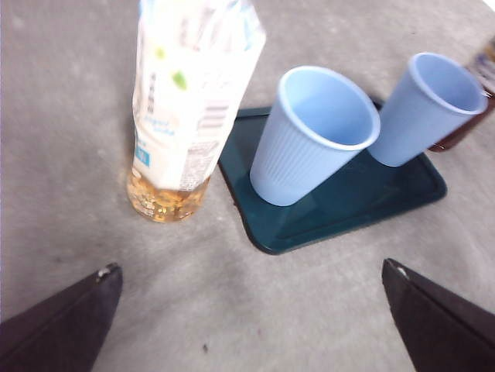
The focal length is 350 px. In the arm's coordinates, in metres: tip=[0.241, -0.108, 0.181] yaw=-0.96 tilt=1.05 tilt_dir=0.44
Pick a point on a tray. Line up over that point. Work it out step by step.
Tray: at (368, 191)
Where the gripper would land: (189, 370)
Offset right in the image ~ 0.182 m
Offset up in the image ~ 0.188 m
Image right, in the arm's axes = (cos(yaw), sin(yaw)) = (cos(-0.96), sin(-0.96)) = (0.574, -0.819)
Image up, in the arm's axes = (-sin(yaw), cos(yaw)) = (0.819, 0.574)
Move = offset right * image right + offset up * image up = 0.182 * (0.574, -0.819) + 0.188 * (0.819, 0.574) = (0.258, -0.041) m
Goal = tip + move = (0.241, -0.108) + (0.258, -0.041) = (0.499, -0.149) m
Distance to move = sqrt(0.258**2 + (-0.041)**2) = 0.261 m
Lined up to begin with (within 0.02 m)? 0.261 >= 0.02, so no
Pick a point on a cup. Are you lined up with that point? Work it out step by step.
Cup: at (323, 119)
Where the gripper would land: (189, 370)
Offset right in the image ~ 0.088 m
Offset up in the image ~ 0.190 m
Image right, in the arm's axes = (cos(yaw), sin(yaw)) = (cos(-0.96), sin(-0.96)) = (0.574, -0.819)
Image up, in the arm's axes = (-sin(yaw), cos(yaw)) = (0.819, 0.574)
Move = offset right * image right + offset up * image up = 0.088 * (0.574, -0.819) + 0.190 * (0.819, 0.574) = (0.206, 0.037) m
Goal = tip + move = (0.241, -0.108) + (0.206, 0.037) = (0.447, -0.071) m
Distance to move = sqrt(0.206**2 + 0.037**2) = 0.209 m
Lined up (within 0.02 m)? 0.209 >= 0.02, so no
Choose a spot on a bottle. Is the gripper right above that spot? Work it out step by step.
Bottle: at (171, 105)
Where the gripper would land: (189, 370)
Offset right in the image ~ -0.042 m
Offset up in the image ~ 0.101 m
Image right, in the arm's axes = (cos(yaw), sin(yaw)) = (cos(-0.96), sin(-0.96)) = (0.574, -0.819)
Image up, in the arm's axes = (-sin(yaw), cos(yaw)) = (0.819, 0.574)
Move = offset right * image right + offset up * image up = -0.042 * (0.574, -0.819) + 0.101 * (0.819, 0.574) = (0.059, 0.092) m
Goal = tip + move = (0.241, -0.108) + (0.059, 0.092) = (0.300, -0.016) m
Distance to move = sqrt(0.059**2 + 0.092**2) = 0.109 m
Lined up (within 0.02 m)? 0.109 >= 0.02, so no
